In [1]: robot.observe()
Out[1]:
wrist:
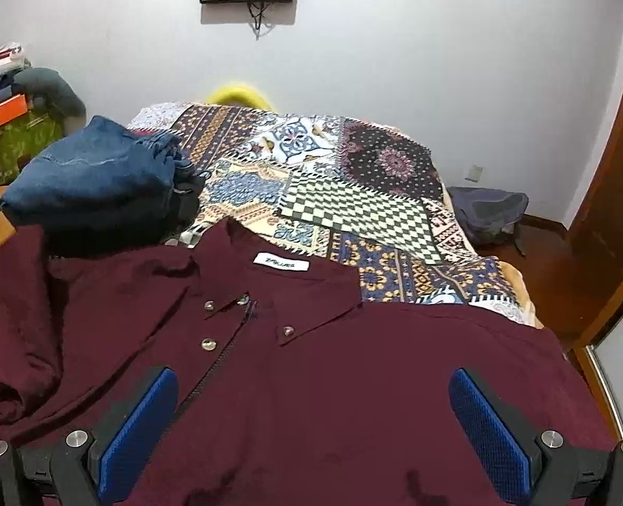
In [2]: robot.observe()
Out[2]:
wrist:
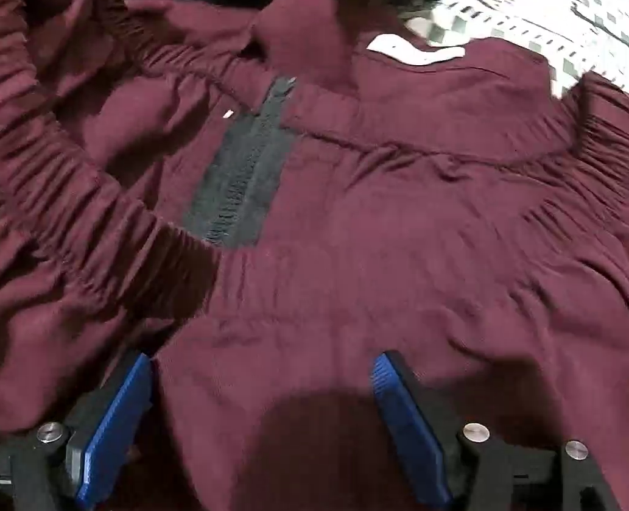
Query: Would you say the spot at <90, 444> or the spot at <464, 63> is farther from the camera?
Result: the spot at <464, 63>
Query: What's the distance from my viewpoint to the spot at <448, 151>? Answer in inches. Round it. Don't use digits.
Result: seven inches
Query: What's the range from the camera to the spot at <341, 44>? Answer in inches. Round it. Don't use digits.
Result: eight inches
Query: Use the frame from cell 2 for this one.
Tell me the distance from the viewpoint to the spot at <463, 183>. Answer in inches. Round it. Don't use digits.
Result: six inches
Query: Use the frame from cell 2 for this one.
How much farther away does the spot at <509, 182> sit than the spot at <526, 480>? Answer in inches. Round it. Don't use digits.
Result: four inches
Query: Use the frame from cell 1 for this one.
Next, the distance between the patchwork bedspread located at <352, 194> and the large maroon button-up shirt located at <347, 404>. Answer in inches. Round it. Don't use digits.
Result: seventeen inches
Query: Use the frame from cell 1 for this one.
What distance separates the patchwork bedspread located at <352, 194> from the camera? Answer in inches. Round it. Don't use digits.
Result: twenty-three inches
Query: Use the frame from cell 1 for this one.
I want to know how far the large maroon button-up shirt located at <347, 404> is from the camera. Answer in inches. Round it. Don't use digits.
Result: nine inches
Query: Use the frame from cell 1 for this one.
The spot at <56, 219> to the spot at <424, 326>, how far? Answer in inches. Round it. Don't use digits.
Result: seventeen inches
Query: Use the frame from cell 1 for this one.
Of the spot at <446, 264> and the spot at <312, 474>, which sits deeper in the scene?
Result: the spot at <446, 264>
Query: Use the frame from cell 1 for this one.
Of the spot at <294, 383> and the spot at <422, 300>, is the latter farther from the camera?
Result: yep
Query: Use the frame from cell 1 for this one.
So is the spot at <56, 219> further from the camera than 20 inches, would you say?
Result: nope
